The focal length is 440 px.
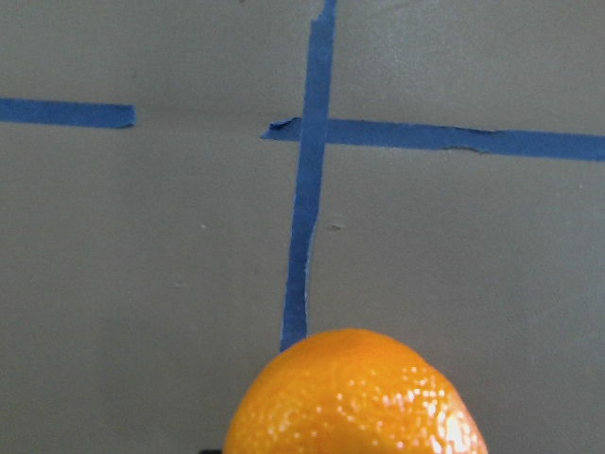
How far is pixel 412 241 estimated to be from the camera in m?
0.17

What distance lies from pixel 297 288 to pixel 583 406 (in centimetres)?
11.1

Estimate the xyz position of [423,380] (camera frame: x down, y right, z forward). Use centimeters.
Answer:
(4.4, 3.4, 12.4)

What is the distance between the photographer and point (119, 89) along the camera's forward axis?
0.18 metres

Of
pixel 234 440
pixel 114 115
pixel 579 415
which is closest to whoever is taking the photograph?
pixel 234 440

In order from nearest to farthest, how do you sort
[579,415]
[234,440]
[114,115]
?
[234,440] → [579,415] → [114,115]

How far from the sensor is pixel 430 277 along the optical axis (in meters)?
0.16

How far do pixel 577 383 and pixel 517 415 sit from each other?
2.5 centimetres

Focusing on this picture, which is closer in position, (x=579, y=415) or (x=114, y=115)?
(x=579, y=415)

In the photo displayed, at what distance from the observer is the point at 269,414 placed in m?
0.12

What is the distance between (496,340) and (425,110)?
0.09m

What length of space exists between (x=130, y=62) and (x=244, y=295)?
10.6 cm

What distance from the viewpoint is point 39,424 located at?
0.17 m

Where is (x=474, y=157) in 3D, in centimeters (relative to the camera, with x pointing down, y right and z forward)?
(-2.6, 6.5, 16.8)

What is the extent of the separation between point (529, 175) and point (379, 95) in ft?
0.21

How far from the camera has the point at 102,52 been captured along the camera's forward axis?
18.1 centimetres

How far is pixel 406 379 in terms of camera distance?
0.12 meters

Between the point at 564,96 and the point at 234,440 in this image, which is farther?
the point at 564,96

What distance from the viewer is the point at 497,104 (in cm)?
16.9

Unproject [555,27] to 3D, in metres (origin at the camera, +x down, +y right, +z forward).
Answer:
(-0.078, 0.099, 0.172)

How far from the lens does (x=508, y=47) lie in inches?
6.76

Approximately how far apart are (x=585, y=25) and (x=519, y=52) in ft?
0.09
